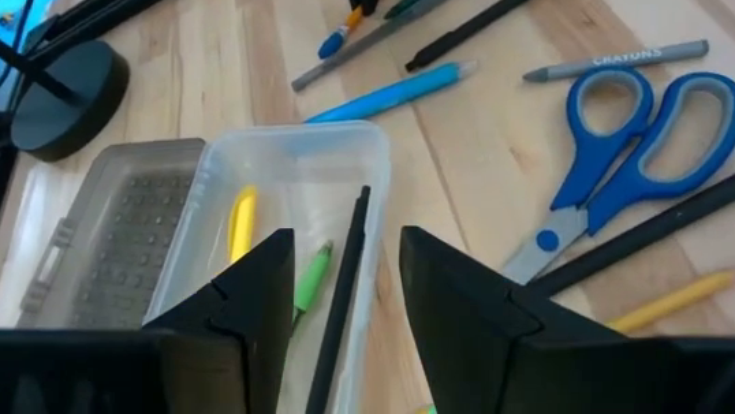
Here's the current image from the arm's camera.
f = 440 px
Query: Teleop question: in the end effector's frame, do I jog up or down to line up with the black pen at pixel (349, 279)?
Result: down
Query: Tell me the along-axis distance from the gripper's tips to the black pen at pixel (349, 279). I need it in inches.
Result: ~4.8 in
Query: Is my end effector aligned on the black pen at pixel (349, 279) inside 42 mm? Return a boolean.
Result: false
